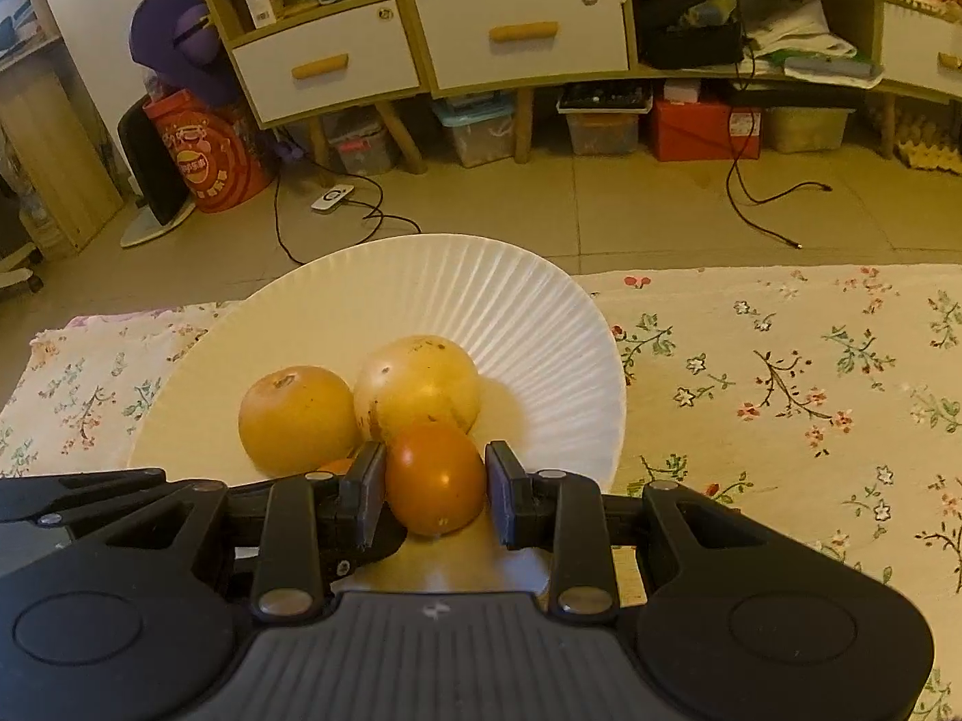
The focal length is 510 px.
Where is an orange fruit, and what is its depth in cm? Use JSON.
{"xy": [436, 483], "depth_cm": 13.1}
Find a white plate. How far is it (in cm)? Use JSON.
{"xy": [539, 341], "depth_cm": 19.2}
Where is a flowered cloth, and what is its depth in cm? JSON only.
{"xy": [820, 400], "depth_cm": 17.1}
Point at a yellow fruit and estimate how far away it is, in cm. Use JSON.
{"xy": [296, 418], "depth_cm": 18.6}
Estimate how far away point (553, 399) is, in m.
0.173
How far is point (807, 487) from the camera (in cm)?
14.9
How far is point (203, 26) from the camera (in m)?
0.867
